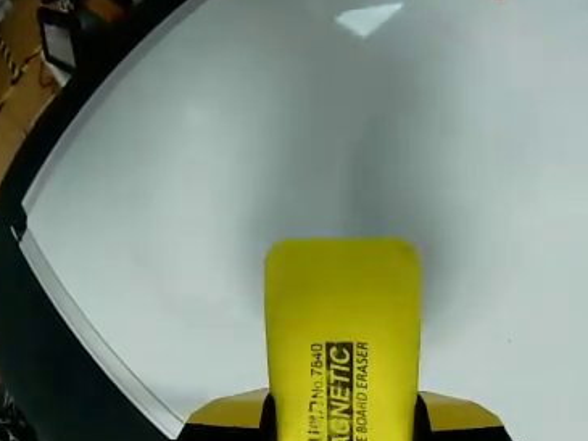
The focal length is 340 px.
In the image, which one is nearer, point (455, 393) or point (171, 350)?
point (455, 393)

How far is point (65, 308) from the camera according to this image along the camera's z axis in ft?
0.613

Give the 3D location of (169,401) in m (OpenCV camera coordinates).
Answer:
(-0.077, 0.103, 0.170)

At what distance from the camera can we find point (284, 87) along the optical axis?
18.6 centimetres

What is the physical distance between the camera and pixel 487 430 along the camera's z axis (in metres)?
0.062

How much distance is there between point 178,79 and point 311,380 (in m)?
0.191

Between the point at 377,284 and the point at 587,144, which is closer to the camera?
the point at 377,284

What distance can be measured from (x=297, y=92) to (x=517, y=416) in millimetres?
231

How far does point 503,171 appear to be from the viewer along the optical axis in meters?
0.164

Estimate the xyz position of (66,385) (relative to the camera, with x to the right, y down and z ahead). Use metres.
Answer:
(-0.168, 0.109, 0.181)

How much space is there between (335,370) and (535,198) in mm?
157

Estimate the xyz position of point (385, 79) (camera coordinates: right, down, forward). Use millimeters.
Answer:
(50, -82, 179)

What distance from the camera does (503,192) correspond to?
16.2 centimetres

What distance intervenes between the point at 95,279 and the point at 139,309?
3.8 centimetres

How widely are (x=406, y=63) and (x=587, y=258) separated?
0.164 meters

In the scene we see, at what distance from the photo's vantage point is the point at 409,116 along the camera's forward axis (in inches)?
6.87

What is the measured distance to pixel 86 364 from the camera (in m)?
0.181

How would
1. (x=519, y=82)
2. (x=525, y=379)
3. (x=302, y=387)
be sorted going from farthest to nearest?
(x=519, y=82)
(x=525, y=379)
(x=302, y=387)

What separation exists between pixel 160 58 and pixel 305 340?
206 millimetres

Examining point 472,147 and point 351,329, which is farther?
point 472,147

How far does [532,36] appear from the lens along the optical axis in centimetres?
17.2

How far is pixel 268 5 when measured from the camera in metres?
0.197

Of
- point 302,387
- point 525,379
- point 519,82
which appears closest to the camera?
point 302,387
